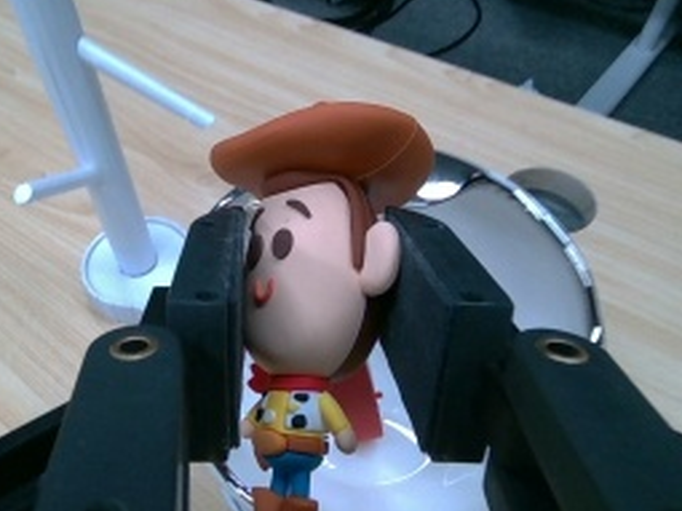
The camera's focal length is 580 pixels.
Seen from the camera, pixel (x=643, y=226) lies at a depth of 12.7 inches.
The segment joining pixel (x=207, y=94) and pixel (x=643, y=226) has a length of 10.7 inches.
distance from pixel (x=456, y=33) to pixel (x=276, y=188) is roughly 62.0 inches
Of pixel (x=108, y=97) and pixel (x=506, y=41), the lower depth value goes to pixel (x=108, y=97).
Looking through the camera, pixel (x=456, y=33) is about 60.6 inches away.
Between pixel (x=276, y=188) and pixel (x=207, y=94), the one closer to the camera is pixel (x=276, y=188).
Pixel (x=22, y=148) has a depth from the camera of 13.9 inches.
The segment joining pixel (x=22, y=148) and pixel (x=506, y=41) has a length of 55.2 inches.
